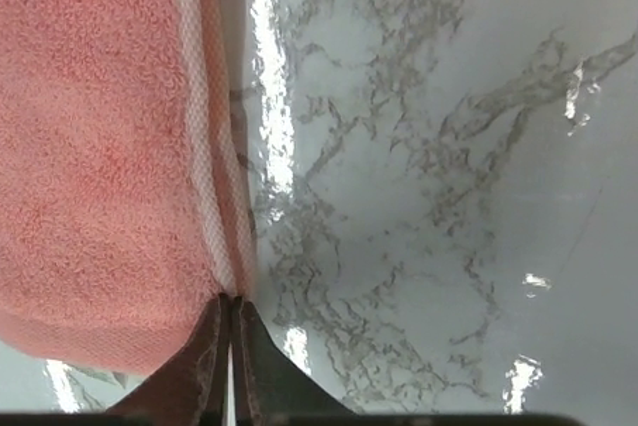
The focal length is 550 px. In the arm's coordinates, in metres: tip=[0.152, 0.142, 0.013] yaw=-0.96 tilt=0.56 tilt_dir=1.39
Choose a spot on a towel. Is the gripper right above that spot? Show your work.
Towel: at (13, 162)
Where the gripper would land: (240, 300)
Error right in the image ≈ -0.065 m
Error up in the image ≈ 0.034 m
Image right, in the arm's axes = (cos(yaw), sin(yaw)) = (cos(-0.96), sin(-0.96)) = (0.574, -0.819)
Image up, in the arm's axes = (-sin(yaw), cos(yaw)) = (0.819, 0.574)
Move = error right * image right + error up * image up = -0.065 * (0.574, -0.819) + 0.034 * (0.819, 0.574) = (-0.009, 0.073) m
Goal = tip + move = (0.152, 0.142) + (-0.009, 0.073) = (0.143, 0.215) m
Length of the move = sqrt((-0.009)^2 + 0.073^2) = 0.074 m
Lined up (within 0.02 m)? 0.074 >= 0.02, so no
